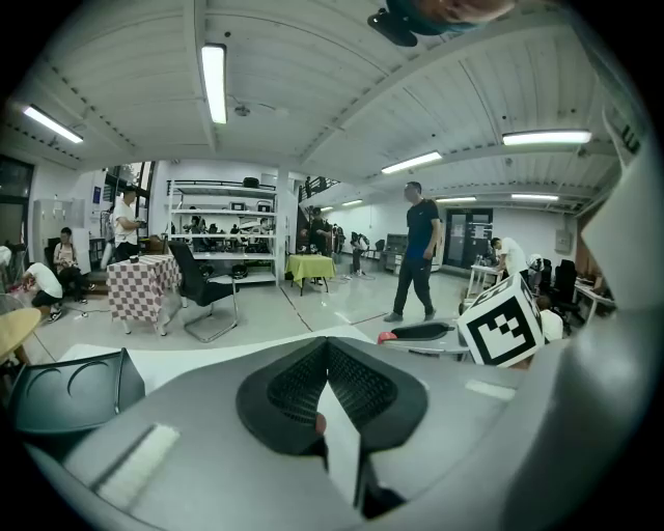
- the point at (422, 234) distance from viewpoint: 1.63 metres
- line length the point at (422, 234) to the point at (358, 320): 1.35 metres
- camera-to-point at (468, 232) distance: 4.45 metres
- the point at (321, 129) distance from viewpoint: 2.20 metres
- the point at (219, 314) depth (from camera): 1.75 metres
